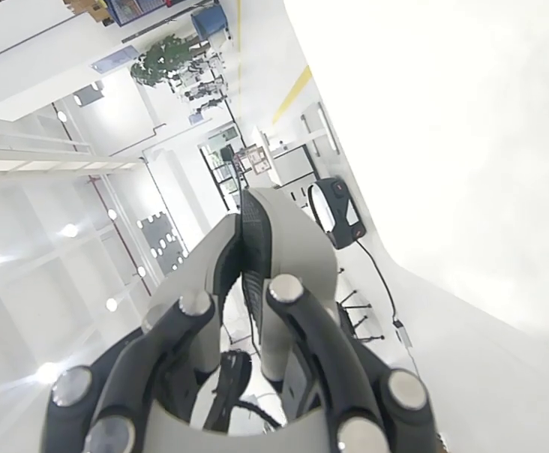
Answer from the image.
Tell me whether the spot at pixel <175, 159> is closer to the camera than the spot at pixel <520, 197>. (yes/no)
no
Estimate how far the spot at pixel <160, 174> lies from the spot at pixel <175, 159> in the physical scene. (Unit: metres) Leave out the unit.
0.49
I'd like to know the distance between the spot at pixel <160, 96> and the spot at pixel <436, 148>. (Unit: metres) Leave out the unit.
7.19
How far away does the spot at pixel <139, 20> sit from the point where this was shot? (Unit: metres) Leave out the unit.
4.40
Between the spot at pixel <139, 20> and the spot at pixel <61, 51>, how far is it? (Unit: metres) Leave out the unit.
1.17
Report the depth value at the spot at pixel <160, 96>. (Unit: metres) Leave out the unit.
6.57
Looking from the camera, how much further away is the spot at pixel <160, 174> than the spot at pixel <61, 51>? (Unit: metres) Leave out the unit.
2.82
